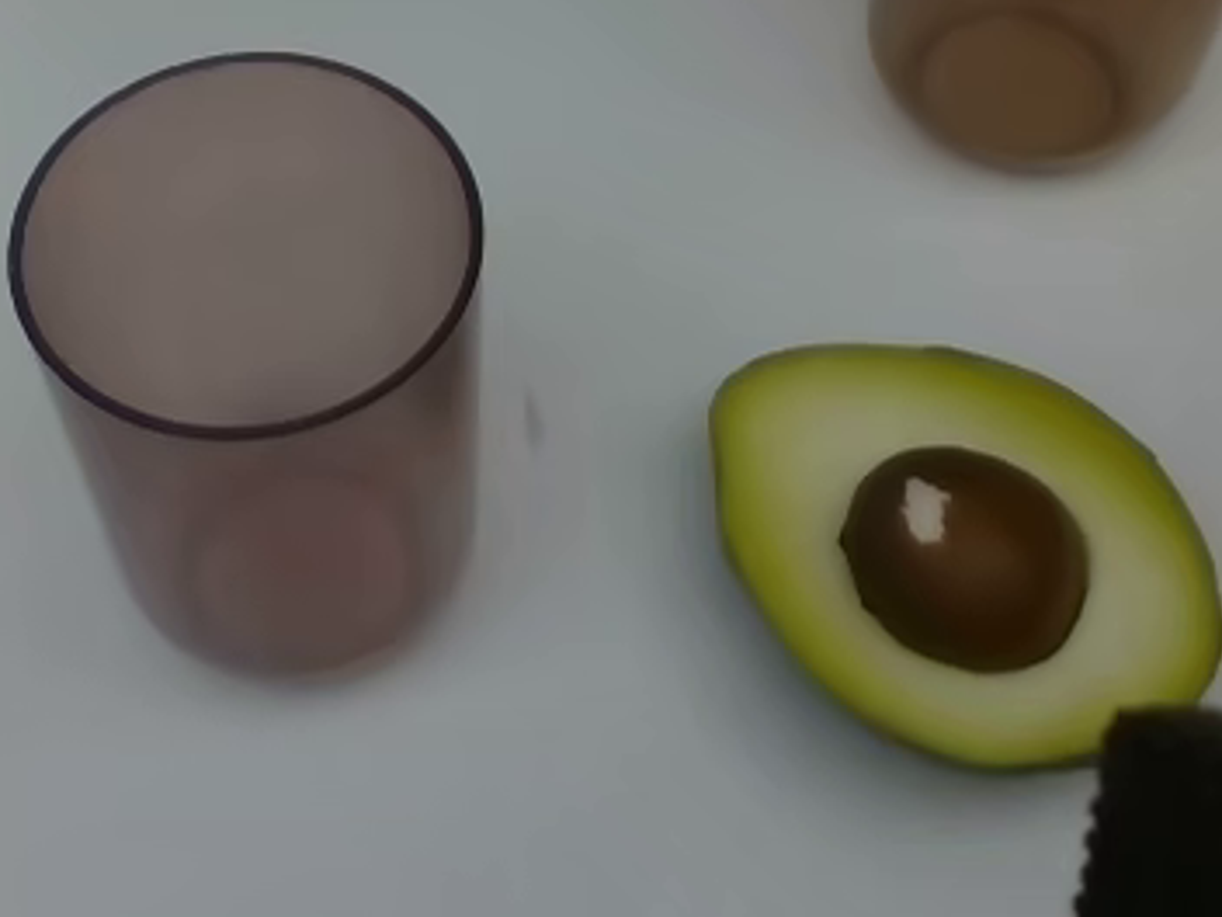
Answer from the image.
> From the camera's view, to catch the halved green avocado at (970, 550) before it topples sideways into the cup at (251, 237), put the support on its left or right side?
Left.
> To blur out the halved green avocado at (970, 550) for privacy, which half of the image can stay sharp, right or left?
Left.
